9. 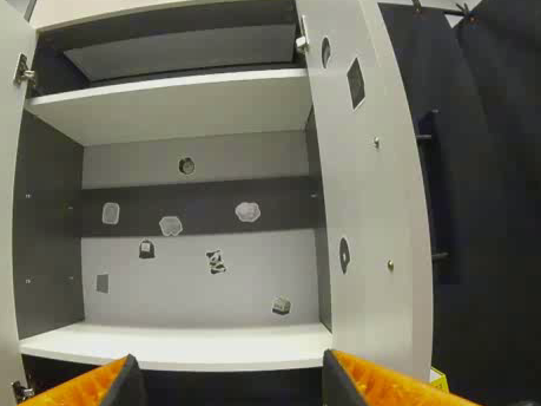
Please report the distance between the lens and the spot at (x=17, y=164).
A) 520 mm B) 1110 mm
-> A)
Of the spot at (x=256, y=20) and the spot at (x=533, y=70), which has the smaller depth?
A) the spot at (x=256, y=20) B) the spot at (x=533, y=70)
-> A)
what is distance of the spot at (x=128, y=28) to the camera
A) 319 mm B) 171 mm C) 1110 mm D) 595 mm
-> D)
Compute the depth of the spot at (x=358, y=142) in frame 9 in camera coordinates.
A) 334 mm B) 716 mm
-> A)
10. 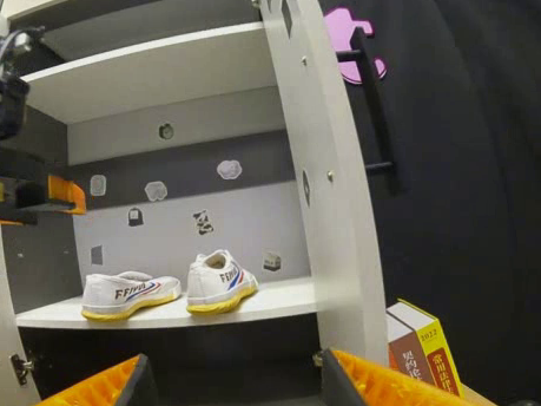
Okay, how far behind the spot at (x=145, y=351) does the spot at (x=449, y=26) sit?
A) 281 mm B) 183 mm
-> A)
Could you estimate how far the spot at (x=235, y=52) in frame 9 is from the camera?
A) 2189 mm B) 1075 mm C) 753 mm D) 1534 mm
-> C)
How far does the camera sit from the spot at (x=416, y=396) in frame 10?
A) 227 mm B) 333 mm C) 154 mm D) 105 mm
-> D)
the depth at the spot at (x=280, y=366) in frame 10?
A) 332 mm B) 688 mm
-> B)
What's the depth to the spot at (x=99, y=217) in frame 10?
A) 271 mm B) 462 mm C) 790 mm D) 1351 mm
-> C)
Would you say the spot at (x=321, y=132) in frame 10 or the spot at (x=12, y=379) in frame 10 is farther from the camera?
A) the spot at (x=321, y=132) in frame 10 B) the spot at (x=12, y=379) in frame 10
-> B)
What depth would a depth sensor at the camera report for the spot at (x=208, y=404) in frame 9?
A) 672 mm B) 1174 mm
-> A)
